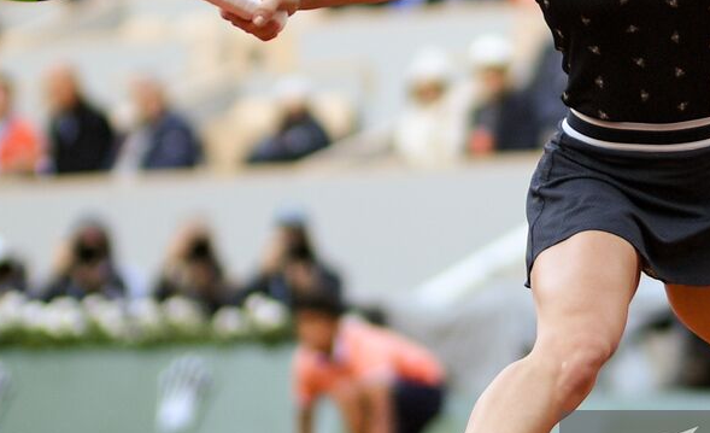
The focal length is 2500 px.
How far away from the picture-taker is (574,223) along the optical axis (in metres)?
6.00

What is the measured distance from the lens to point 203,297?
15074 mm

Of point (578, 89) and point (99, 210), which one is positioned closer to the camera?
point (578, 89)

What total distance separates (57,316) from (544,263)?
30.7 feet

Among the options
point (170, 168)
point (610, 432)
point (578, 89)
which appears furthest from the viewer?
point (170, 168)

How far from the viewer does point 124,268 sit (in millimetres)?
16994

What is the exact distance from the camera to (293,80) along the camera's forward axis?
17439 millimetres

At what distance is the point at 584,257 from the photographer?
592 centimetres

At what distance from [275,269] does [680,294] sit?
8.62 m

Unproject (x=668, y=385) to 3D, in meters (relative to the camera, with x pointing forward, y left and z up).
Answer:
(13.04, -1.64, -0.88)

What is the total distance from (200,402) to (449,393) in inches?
59.0

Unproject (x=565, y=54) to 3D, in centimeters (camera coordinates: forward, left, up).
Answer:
(619, -52, 40)

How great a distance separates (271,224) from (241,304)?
1.56m

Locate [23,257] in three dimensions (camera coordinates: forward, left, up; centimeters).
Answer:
(1754, 229, -28)

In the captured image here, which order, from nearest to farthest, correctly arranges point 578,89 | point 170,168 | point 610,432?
point 578,89 < point 610,432 < point 170,168

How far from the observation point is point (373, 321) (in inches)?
564

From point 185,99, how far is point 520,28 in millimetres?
2737

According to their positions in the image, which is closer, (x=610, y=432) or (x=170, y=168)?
(x=610, y=432)

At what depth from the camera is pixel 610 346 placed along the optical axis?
589cm

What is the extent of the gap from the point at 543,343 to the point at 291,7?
3.32 ft

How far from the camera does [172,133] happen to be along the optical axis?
56.7 ft

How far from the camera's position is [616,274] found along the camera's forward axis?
593 cm
